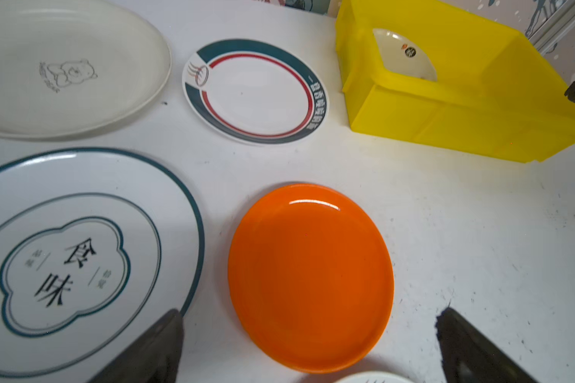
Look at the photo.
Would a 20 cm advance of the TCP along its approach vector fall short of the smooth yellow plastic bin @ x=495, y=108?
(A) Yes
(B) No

A

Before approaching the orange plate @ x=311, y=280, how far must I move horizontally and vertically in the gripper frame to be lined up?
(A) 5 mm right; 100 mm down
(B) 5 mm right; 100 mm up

A

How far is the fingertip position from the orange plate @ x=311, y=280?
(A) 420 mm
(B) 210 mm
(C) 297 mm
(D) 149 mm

D

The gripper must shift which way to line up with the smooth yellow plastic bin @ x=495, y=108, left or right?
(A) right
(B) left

A

